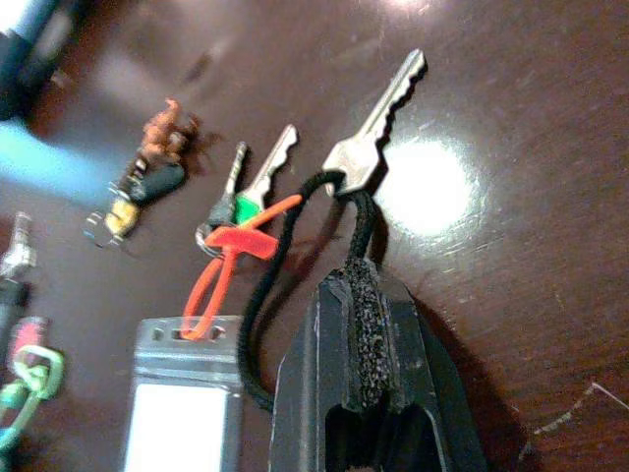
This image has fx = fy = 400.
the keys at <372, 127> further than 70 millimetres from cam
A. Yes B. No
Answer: A
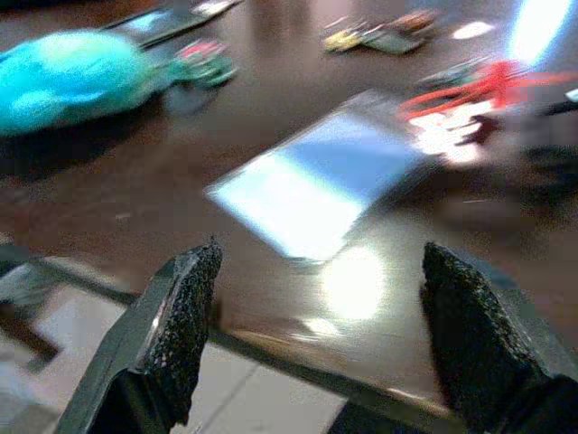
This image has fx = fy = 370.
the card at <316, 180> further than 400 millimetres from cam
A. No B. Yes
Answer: A
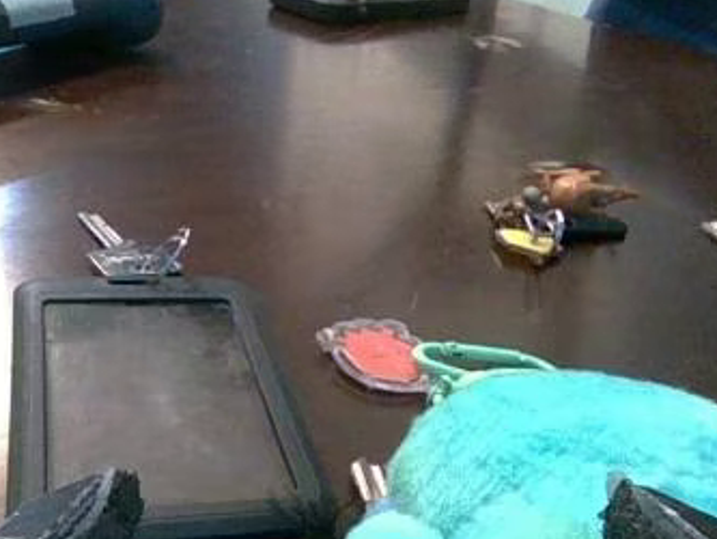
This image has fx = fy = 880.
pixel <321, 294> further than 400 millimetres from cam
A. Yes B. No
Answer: B
